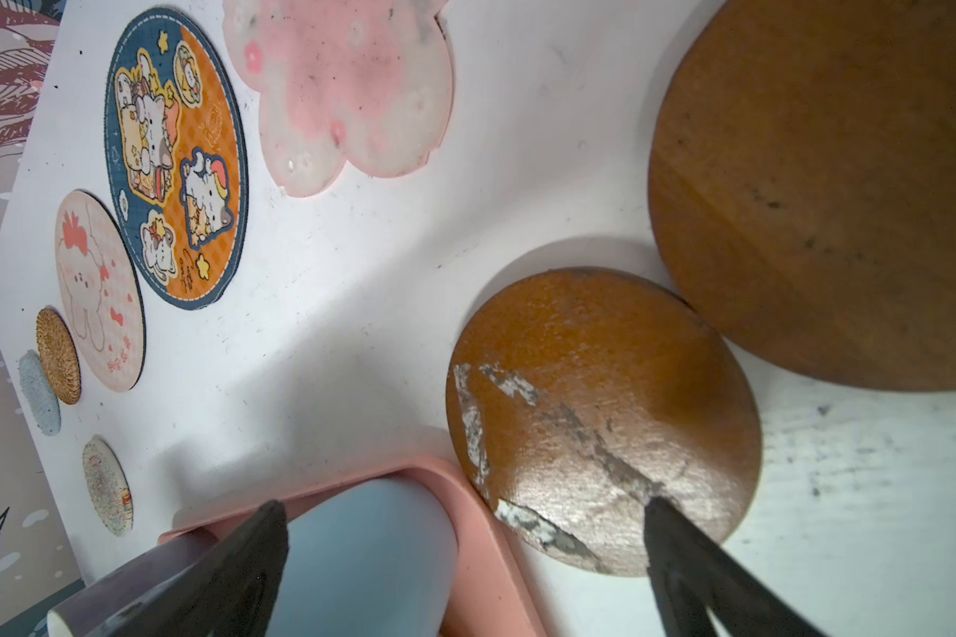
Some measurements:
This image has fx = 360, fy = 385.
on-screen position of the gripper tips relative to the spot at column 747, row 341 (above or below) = below
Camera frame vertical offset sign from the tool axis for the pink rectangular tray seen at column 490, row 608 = down
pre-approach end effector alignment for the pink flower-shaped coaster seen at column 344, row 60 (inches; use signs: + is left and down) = (+2, -4)
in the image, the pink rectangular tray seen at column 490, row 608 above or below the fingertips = below
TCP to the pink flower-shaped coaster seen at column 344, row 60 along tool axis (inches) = 5
